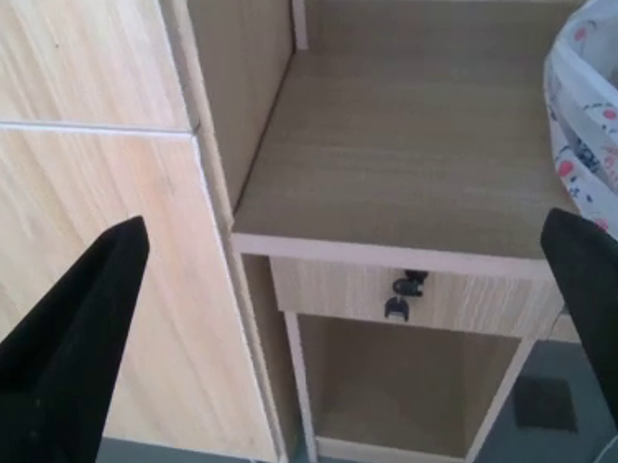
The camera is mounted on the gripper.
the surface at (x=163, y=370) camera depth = 71.0 cm.
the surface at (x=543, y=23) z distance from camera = 67.5 cm.
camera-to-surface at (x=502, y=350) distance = 67.2 cm.
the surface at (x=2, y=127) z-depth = 43.6 cm.
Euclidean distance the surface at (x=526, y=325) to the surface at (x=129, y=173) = 40.1 cm.
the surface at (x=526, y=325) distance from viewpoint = 53.6 cm.
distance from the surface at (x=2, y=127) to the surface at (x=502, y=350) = 59.2 cm.
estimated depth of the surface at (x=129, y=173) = 45.1 cm.
